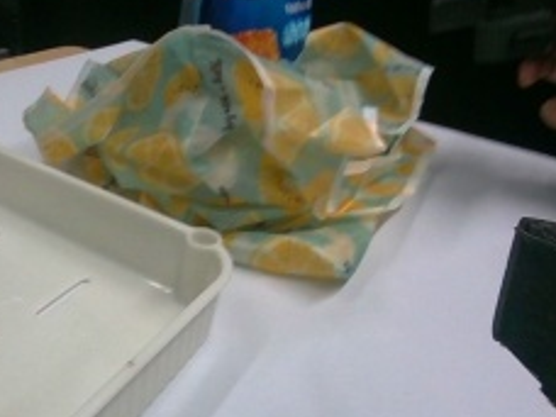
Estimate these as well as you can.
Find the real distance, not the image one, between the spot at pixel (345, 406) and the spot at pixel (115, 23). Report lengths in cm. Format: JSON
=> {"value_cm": 141.4}
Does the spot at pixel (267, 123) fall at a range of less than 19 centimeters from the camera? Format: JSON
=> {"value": false}
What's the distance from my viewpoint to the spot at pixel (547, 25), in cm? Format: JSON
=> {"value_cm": 34.4}
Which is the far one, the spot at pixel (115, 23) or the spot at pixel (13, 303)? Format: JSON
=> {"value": "spot at pixel (115, 23)"}
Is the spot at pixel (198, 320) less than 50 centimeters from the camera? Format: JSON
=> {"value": true}
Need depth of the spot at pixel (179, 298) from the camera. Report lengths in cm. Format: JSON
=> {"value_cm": 25.2}
